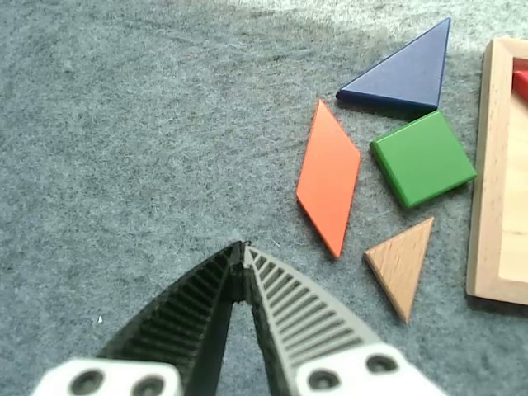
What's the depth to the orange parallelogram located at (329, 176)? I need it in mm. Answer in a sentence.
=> From the viewpoint of this photo, the orange parallelogram located at (329, 176) is 171 millimetres away.
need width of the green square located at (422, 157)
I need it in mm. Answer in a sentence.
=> The green square located at (422, 157) has a width of 36 millimetres.
